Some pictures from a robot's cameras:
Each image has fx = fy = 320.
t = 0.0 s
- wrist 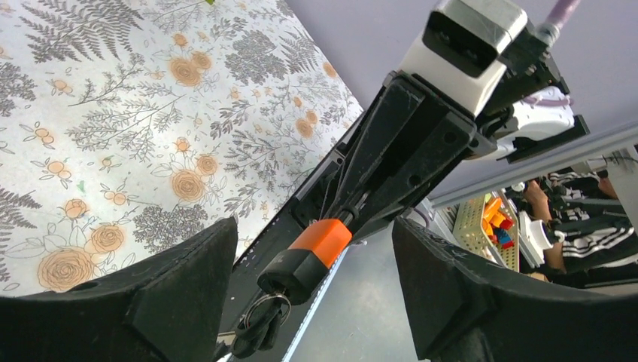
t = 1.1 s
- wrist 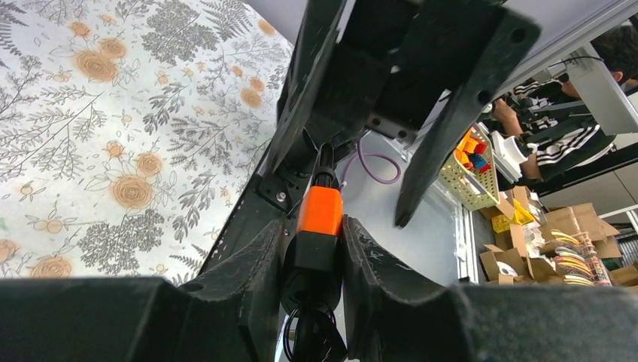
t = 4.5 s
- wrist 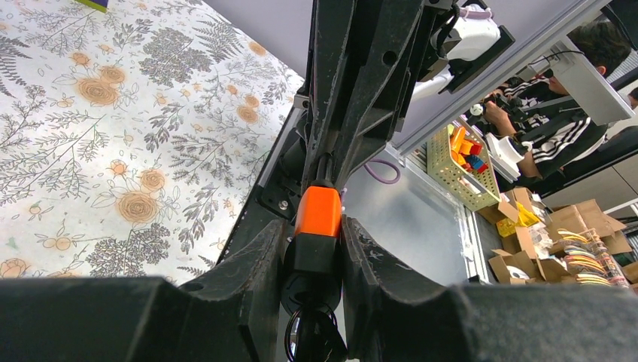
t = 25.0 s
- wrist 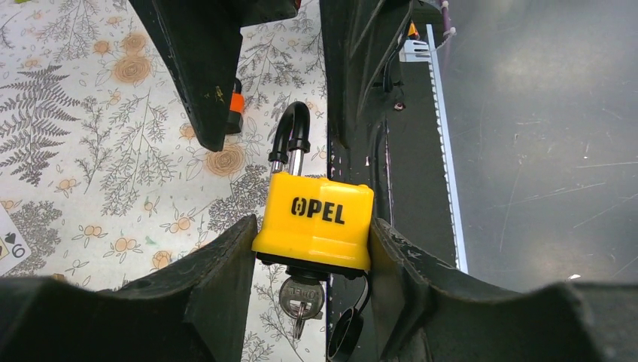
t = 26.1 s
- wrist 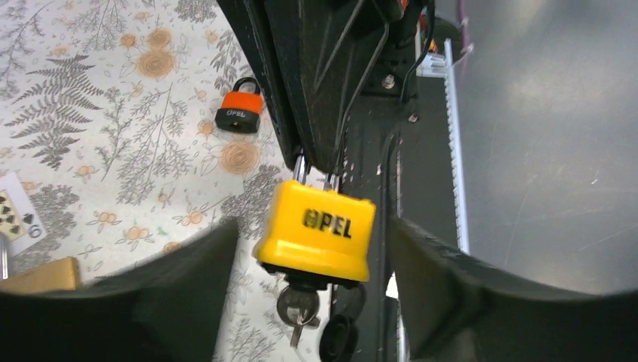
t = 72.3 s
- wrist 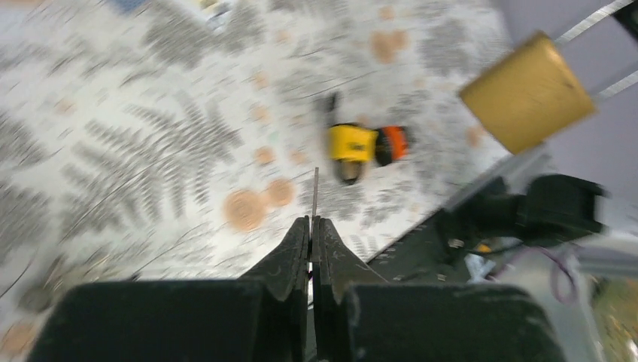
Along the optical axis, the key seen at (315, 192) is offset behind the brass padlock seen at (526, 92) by 16.4 cm.
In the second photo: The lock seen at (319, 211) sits 13.0 cm from the camera.
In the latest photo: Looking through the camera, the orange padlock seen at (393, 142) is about 39.0 cm away.
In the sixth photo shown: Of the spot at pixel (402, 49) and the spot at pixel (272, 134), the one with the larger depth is the spot at pixel (402, 49).
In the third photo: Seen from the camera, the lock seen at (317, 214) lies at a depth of 12.9 cm.
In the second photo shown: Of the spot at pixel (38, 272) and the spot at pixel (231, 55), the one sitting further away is the spot at pixel (231, 55).
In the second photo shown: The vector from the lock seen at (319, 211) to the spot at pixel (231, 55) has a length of 51.7 cm.
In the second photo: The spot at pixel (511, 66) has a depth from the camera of 16.5 cm.
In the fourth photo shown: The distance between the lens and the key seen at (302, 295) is 13.3 cm.
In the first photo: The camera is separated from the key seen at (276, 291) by 15.4 cm.
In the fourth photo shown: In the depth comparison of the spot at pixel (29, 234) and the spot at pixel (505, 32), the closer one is the spot at pixel (29, 234).
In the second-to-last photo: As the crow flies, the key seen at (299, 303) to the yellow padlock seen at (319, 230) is 3.2 cm.
